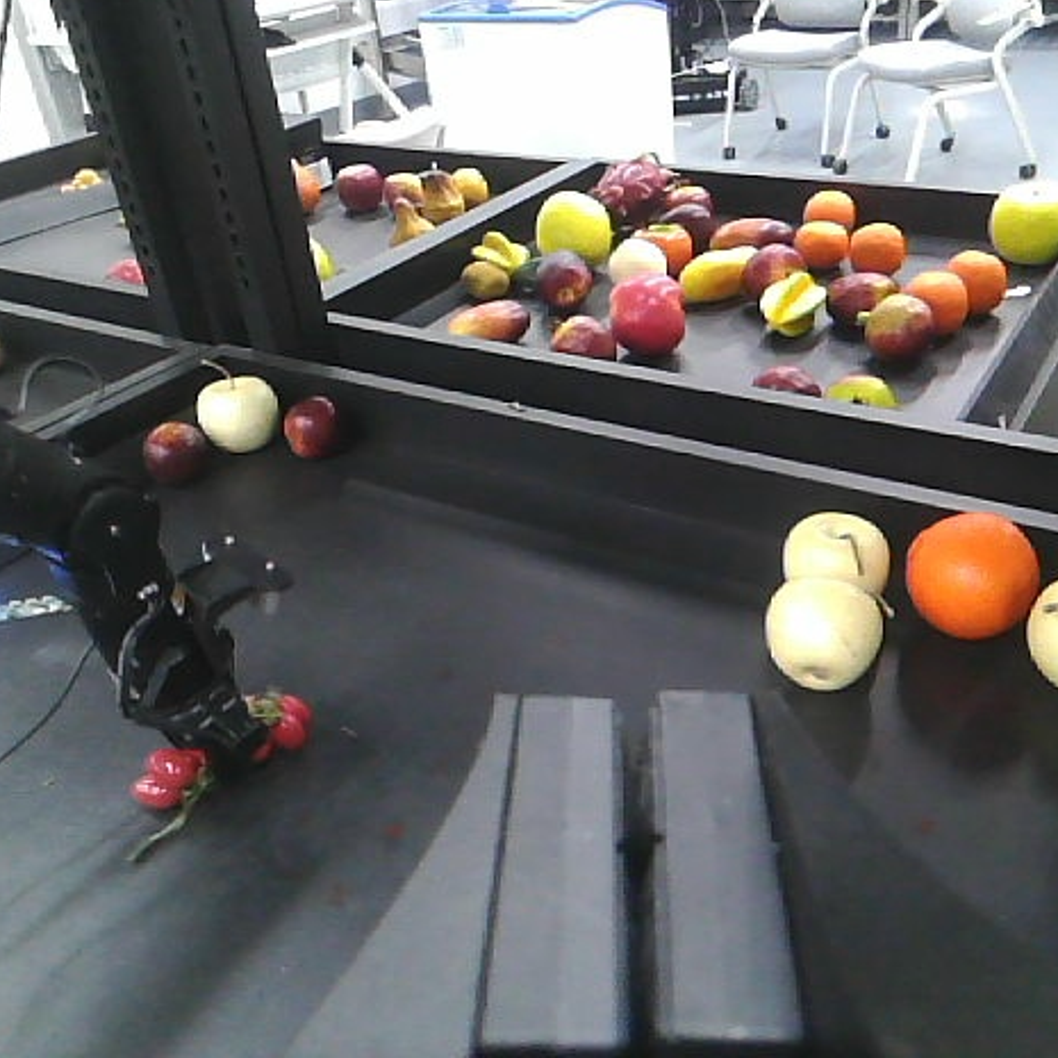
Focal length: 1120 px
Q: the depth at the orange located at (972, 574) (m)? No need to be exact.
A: 0.80 m
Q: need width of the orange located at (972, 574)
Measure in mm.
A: 91 mm
